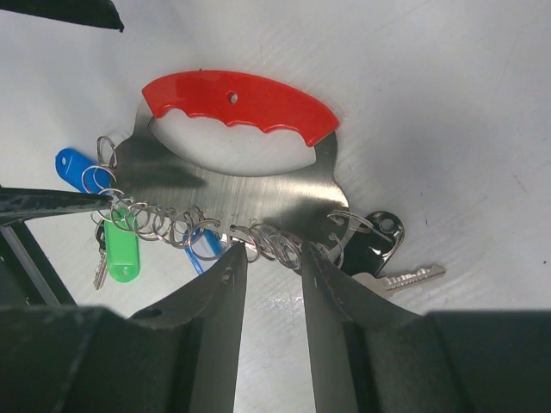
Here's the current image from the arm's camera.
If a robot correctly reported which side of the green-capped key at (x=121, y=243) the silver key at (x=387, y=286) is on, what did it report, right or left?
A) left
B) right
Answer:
B) right
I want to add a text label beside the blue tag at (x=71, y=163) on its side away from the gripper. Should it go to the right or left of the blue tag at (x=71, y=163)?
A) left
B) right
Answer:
A) left
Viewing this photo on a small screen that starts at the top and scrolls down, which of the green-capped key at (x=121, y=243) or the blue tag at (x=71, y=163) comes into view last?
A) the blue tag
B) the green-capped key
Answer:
B) the green-capped key
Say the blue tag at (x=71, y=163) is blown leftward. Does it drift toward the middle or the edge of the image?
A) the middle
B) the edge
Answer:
B) the edge
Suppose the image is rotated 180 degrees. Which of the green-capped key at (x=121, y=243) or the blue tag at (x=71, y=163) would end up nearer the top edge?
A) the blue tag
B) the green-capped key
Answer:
B) the green-capped key
